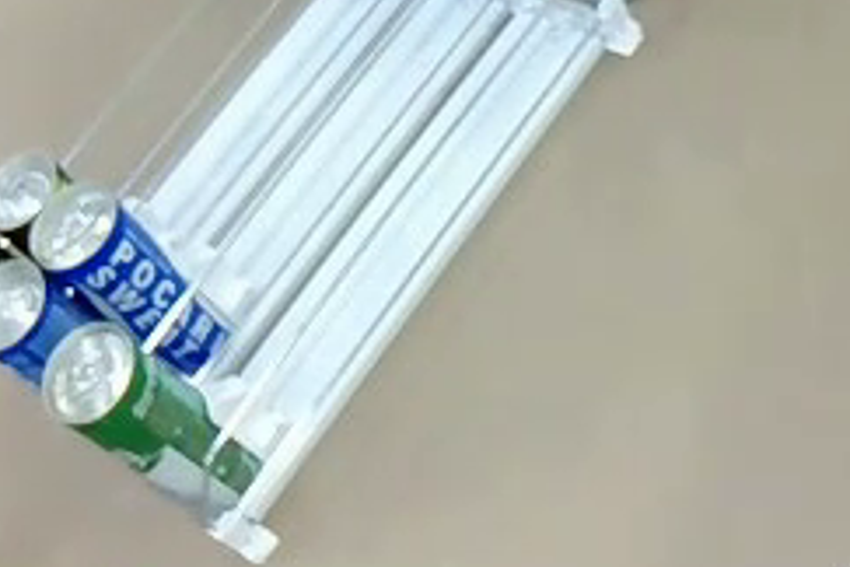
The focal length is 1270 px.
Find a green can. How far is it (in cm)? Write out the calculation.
Location: (106, 390)
Endpoints: (119, 457), (184, 379)
Size in the image = sqrt((184 - 119)^2 + (457 - 379)^2) = 102 px
Real size ≈ 4.9 cm
Distance = focal length * real size / size in the image = 1270 * 4.9 / 102 = 61.0 cm
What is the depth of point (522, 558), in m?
0.610
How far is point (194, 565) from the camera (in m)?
0.662
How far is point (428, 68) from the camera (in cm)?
78.3
